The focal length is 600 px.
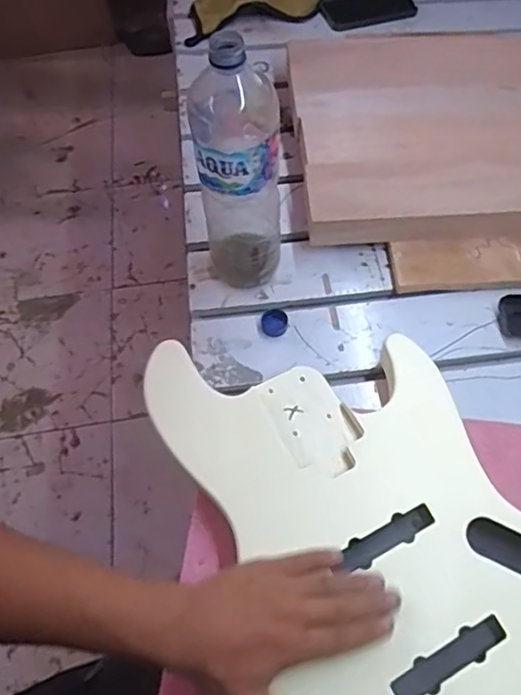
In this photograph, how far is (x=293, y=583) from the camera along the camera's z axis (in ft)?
1.685

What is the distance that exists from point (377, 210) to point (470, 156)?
16.2cm

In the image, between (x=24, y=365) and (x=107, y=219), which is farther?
(x=107, y=219)

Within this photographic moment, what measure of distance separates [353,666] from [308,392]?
9.69 inches

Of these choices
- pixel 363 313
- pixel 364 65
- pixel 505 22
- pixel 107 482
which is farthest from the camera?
pixel 107 482

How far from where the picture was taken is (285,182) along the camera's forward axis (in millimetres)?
822

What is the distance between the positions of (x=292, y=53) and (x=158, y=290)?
93.2 cm

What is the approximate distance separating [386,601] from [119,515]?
3.312 feet

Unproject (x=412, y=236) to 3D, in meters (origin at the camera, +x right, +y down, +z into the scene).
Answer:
(0.191, -0.140, 0.731)

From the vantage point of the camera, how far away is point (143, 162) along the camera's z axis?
75.00 inches

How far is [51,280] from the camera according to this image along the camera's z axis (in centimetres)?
170.3

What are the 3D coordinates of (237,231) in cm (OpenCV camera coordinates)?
(-2.8, -14.5, 73.6)

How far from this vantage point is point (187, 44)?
958 millimetres

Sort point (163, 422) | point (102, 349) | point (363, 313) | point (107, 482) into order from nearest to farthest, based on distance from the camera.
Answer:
point (163, 422)
point (363, 313)
point (107, 482)
point (102, 349)

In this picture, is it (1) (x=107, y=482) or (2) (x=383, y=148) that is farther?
(1) (x=107, y=482)

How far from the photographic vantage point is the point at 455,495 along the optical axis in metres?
0.561

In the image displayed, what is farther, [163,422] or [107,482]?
[107,482]

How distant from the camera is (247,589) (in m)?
0.504

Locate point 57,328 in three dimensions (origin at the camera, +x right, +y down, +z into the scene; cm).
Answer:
(-53.6, -5.7, 163.6)

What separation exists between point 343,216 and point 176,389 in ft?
0.920

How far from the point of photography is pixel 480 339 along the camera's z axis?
0.691 m

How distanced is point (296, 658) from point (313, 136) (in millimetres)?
586

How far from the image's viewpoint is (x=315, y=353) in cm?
69.1
